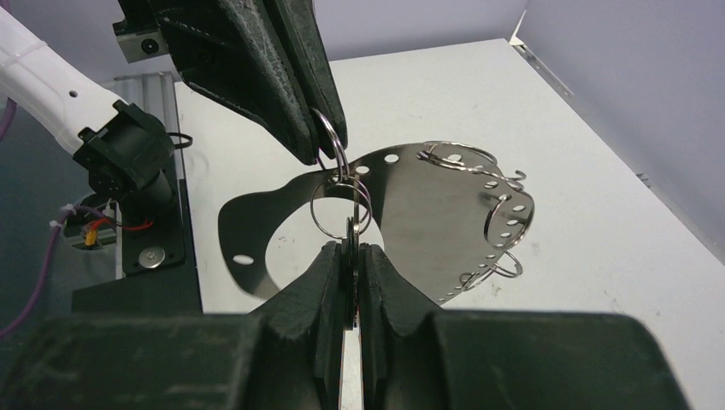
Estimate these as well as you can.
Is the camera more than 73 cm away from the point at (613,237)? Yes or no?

no

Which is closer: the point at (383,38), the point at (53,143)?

the point at (53,143)

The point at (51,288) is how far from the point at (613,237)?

approx. 74.2 cm

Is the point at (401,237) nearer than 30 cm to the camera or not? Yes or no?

yes

